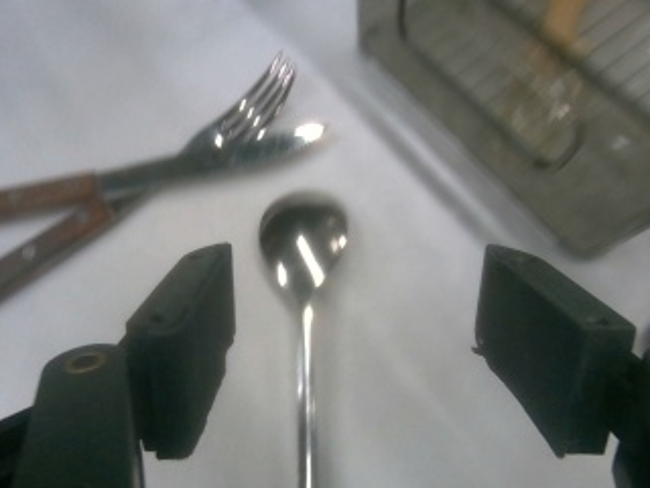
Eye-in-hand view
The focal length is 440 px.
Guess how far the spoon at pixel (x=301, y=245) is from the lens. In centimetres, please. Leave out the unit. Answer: 19
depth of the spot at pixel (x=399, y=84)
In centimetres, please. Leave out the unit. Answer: 21
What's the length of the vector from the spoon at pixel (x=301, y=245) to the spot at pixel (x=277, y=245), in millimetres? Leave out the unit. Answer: 11
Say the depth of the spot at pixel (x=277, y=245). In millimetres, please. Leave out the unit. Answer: 190
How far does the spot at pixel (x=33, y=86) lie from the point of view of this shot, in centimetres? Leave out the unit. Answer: 23
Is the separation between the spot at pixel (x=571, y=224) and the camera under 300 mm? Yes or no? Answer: Yes.
